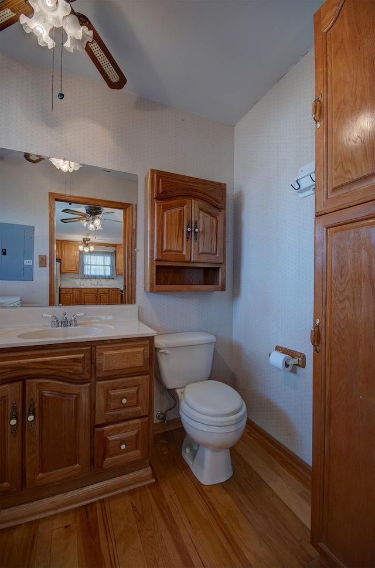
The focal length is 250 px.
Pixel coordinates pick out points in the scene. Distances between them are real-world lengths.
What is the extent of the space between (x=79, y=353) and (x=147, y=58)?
5.96ft

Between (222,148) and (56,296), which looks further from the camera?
(222,148)

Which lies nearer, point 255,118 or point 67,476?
point 67,476

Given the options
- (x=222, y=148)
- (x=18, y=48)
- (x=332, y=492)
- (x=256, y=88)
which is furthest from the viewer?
(x=222, y=148)

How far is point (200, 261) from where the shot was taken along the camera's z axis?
1.86m

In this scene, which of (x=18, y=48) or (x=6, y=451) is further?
(x=18, y=48)

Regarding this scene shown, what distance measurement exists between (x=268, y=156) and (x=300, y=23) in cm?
67

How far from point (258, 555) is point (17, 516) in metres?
1.12

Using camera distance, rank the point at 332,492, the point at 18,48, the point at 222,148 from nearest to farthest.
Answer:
the point at 332,492 → the point at 18,48 → the point at 222,148

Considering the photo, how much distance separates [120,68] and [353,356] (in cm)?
211

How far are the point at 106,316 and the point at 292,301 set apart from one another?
127 cm

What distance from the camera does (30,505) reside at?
1218 mm

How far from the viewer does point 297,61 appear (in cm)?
157

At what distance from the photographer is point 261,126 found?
6.22ft

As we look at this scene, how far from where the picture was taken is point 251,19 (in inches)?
52.3

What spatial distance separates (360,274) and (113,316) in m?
1.48

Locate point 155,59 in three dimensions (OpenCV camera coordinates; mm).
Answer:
(-201, -1413, 1566)

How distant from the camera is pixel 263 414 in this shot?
1.87 meters

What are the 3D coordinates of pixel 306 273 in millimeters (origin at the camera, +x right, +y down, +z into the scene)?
(727, -64, 1518)

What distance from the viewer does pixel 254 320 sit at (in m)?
1.97

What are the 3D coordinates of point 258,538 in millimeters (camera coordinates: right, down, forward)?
(319, 1151, 1124)

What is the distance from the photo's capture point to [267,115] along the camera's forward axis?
1.83m

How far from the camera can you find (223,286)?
1.97 metres
